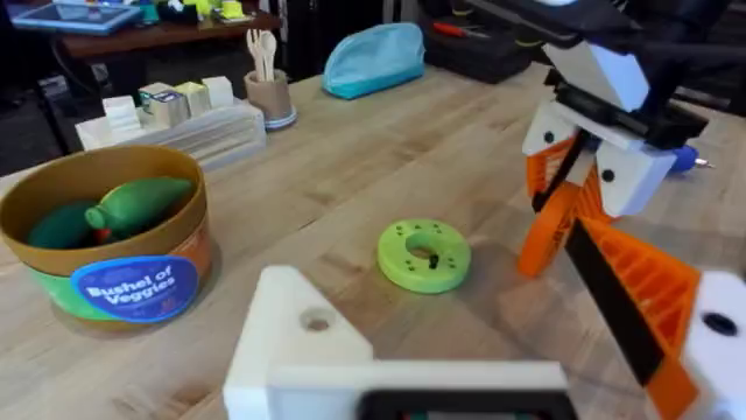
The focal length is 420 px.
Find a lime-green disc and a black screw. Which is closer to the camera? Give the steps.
Lime-green disc: at (423, 246), depth ~ 42.3 cm
Black screw: at (720, 324), depth ~ 10.7 cm
Depths: 10.7 < 42.3
Answer: black screw
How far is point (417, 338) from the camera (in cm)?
34.3
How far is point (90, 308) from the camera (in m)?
0.300
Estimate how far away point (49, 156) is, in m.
2.147
